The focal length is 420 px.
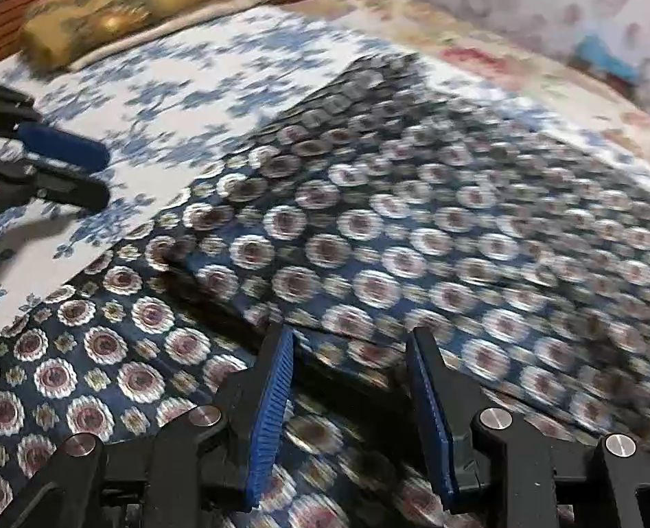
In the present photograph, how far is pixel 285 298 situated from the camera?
155 millimetres

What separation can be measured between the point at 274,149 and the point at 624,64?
1.992 m

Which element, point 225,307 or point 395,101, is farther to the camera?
point 395,101

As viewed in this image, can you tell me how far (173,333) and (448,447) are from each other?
109mm

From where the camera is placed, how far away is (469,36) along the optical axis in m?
1.180

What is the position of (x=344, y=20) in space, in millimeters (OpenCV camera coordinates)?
(52, -708, 1090)

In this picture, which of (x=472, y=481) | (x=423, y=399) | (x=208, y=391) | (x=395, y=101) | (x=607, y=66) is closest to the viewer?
(x=472, y=481)

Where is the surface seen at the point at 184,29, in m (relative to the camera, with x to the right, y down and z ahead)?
(-0.146, -0.233, 0.365)

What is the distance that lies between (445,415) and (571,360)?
104 mm

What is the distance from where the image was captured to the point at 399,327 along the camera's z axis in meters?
0.152

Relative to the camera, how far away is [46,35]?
0.278m

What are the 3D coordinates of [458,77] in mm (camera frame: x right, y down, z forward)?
(116, -162, 332)

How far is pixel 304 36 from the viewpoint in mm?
366

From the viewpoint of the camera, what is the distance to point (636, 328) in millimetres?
155

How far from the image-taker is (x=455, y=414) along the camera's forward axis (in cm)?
8.3

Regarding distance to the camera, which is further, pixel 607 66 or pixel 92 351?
pixel 607 66

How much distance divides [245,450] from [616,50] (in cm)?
214.7

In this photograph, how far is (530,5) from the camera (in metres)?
1.543

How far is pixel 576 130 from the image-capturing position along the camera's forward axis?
0.307m

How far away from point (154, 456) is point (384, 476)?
8.1cm

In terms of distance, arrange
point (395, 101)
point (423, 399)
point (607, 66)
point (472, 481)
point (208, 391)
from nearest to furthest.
1. point (472, 481)
2. point (423, 399)
3. point (208, 391)
4. point (395, 101)
5. point (607, 66)

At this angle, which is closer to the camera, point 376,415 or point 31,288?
point 376,415

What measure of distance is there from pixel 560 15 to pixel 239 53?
6.223ft
